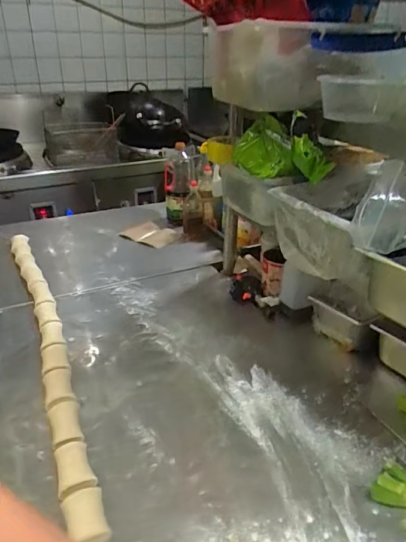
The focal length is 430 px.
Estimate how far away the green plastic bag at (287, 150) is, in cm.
85.2
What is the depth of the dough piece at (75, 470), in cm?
64.8
